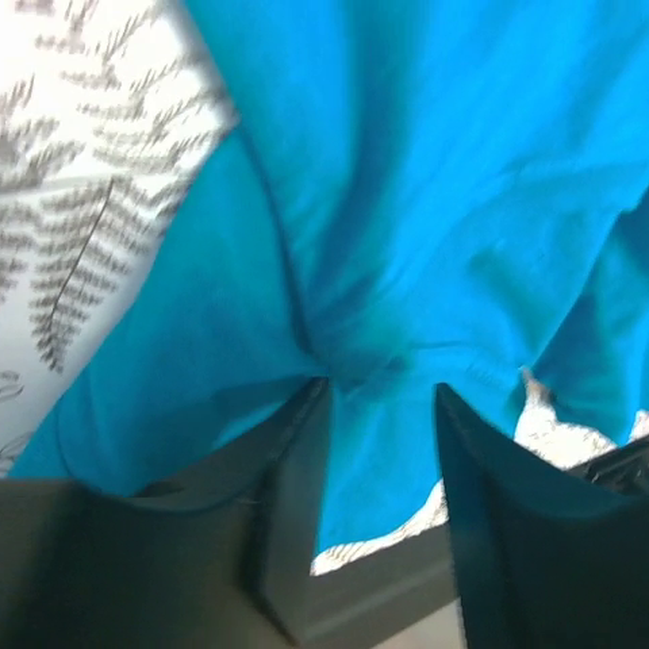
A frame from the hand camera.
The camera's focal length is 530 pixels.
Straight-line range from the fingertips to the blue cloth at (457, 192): 2.3 inches.
